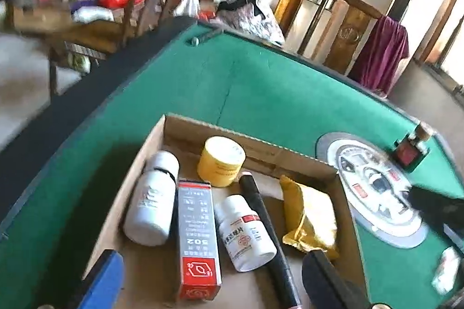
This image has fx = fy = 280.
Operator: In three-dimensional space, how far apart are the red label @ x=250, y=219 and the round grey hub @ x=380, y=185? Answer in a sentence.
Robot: Measured in 3D, the distance from the red label to the round grey hub is 28.2 cm.
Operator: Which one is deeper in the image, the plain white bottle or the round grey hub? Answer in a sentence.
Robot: Seen from the camera, of the round grey hub and the plain white bottle the further one is the round grey hub.
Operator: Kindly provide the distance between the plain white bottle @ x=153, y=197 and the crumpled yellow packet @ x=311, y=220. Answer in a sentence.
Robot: The estimated distance from the crumpled yellow packet to the plain white bottle is 13.9 cm.
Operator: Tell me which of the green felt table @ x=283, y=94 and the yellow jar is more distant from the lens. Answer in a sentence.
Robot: Of the pair the green felt table and the yellow jar, the one farther out is the green felt table.
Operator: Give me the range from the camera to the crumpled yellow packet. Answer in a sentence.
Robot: From where the picture was taken, the crumpled yellow packet is about 24.1 cm away.
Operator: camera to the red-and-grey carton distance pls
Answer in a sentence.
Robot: From the look of it, the red-and-grey carton is 19.4 cm from the camera.
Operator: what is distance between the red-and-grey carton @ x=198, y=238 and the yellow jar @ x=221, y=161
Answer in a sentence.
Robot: The yellow jar lies at a distance from the red-and-grey carton of about 8.5 cm.
